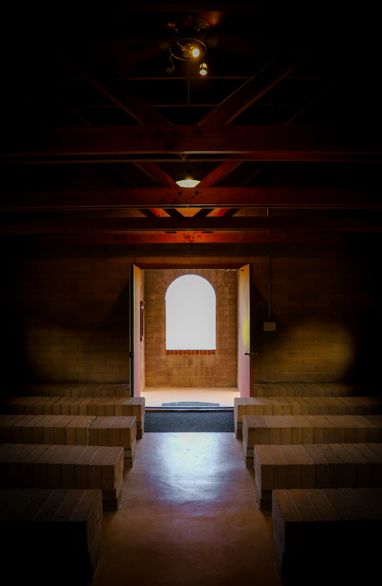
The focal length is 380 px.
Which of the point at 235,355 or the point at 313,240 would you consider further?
the point at 235,355

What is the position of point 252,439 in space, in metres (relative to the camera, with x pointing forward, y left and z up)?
(4.38, -0.71, -1.70)

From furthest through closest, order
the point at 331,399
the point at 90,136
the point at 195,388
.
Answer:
the point at 195,388 > the point at 331,399 > the point at 90,136

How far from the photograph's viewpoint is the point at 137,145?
254cm

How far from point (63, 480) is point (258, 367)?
11.6ft

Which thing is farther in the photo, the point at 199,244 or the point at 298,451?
the point at 199,244

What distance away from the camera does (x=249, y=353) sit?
220 inches

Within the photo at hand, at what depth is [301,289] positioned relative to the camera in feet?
20.0

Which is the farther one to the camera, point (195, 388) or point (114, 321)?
point (195, 388)

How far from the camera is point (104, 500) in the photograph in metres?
3.57

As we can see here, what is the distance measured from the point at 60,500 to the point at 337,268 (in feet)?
16.7

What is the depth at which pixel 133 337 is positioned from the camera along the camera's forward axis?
5.80m

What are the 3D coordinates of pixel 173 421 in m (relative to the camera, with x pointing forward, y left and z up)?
(6.25, 0.29, -2.13)

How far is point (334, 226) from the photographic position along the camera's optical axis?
15.4 feet

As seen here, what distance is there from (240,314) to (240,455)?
8.42 ft

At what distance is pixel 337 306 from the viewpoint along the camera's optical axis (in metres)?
6.11

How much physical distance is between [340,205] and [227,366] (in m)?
5.70

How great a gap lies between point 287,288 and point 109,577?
14.9 ft

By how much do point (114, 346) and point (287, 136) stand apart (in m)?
4.47

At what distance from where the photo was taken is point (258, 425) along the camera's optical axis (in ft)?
14.4

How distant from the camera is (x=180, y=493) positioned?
3887 mm

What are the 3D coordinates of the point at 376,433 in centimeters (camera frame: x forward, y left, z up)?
(431, -212, -160)

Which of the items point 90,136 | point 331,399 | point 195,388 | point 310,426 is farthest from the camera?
point 195,388
